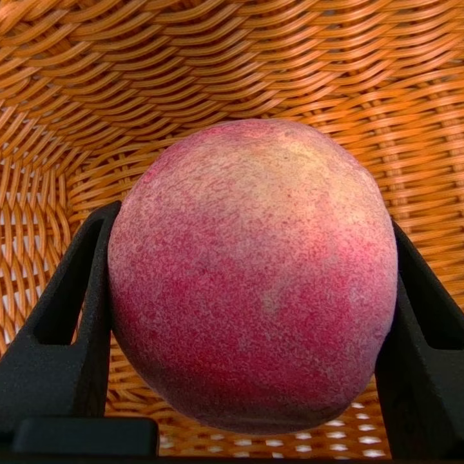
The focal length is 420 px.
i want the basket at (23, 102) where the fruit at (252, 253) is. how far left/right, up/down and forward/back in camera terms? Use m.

right: 0.082 / down: 0.058 / back: 0.091

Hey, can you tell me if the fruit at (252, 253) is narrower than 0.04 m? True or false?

false

